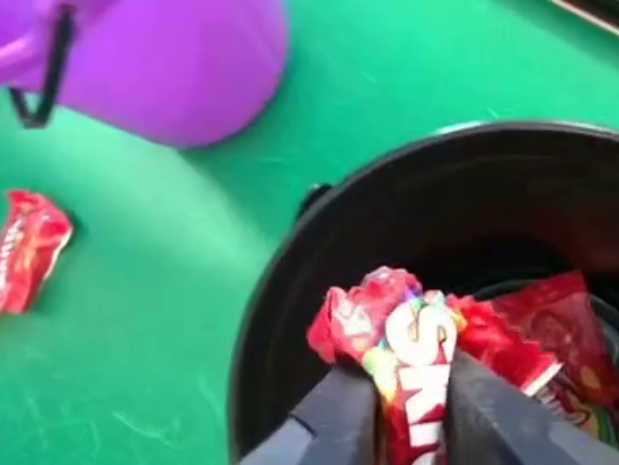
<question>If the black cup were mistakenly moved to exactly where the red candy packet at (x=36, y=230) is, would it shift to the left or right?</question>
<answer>left</answer>
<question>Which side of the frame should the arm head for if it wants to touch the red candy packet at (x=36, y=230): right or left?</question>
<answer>left</answer>
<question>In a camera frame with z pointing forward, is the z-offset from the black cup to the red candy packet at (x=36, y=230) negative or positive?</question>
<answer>positive</answer>
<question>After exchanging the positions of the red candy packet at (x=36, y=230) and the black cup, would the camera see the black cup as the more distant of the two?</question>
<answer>yes</answer>
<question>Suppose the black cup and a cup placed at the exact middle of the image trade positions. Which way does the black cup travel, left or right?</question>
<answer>left</answer>
